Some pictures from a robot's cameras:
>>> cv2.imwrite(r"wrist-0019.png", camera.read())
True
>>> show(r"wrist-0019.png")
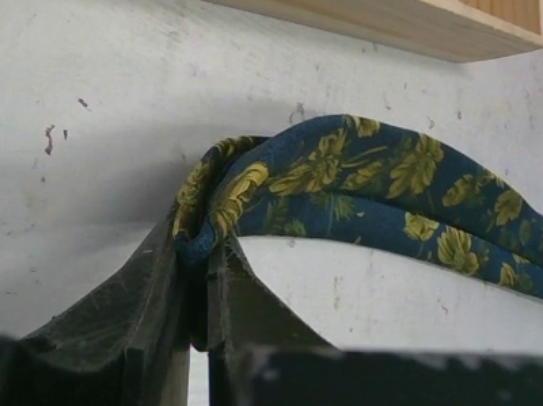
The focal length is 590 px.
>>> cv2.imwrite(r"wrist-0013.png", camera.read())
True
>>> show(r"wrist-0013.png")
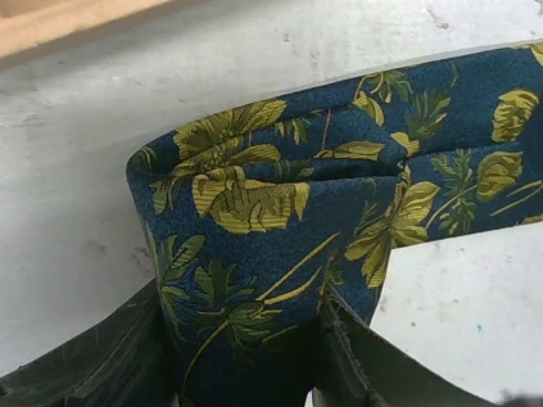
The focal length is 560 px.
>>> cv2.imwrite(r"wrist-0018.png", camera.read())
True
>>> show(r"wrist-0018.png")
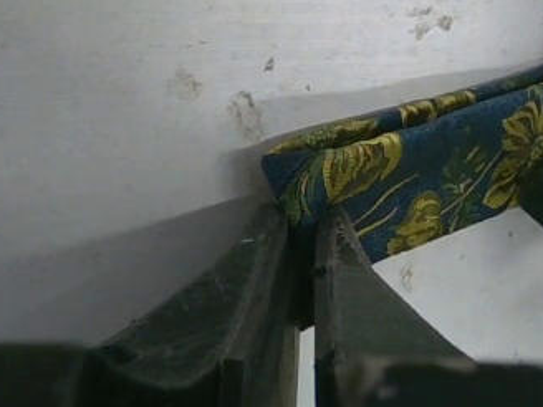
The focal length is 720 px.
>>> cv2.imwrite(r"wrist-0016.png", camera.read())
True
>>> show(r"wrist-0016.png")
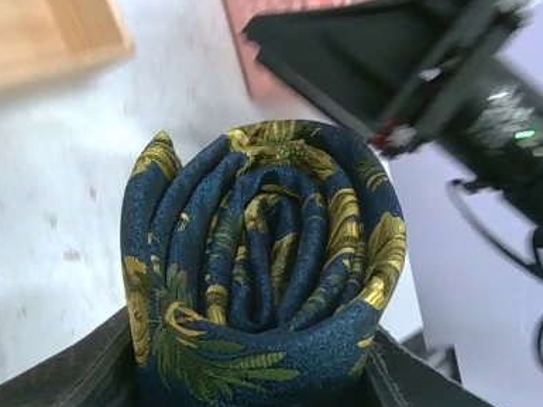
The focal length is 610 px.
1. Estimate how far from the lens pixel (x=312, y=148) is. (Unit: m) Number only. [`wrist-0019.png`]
0.213
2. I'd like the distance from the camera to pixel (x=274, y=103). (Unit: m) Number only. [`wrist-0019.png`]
0.239
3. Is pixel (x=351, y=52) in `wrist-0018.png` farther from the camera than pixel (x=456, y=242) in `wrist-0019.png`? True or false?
False.
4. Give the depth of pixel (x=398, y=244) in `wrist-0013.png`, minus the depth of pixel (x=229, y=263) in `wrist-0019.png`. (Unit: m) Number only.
0.094
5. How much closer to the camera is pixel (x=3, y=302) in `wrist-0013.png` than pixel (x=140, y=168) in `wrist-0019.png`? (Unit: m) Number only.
0.026
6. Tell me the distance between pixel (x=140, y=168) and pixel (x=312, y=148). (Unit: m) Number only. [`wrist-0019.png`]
0.063
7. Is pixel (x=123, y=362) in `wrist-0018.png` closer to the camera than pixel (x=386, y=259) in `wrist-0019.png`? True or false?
True.
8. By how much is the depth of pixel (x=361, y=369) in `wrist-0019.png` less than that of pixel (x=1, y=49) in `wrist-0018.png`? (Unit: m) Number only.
0.086
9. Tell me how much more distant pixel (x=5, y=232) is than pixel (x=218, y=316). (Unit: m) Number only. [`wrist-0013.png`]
0.045
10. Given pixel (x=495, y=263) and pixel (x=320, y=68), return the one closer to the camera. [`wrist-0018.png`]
pixel (x=320, y=68)
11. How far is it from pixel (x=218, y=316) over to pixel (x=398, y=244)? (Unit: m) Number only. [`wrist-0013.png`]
0.108
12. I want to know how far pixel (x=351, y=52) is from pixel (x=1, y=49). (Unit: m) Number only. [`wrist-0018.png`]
0.078
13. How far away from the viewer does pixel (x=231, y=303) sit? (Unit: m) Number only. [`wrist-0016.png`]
0.107
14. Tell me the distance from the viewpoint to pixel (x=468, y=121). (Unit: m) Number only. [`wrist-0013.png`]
0.203
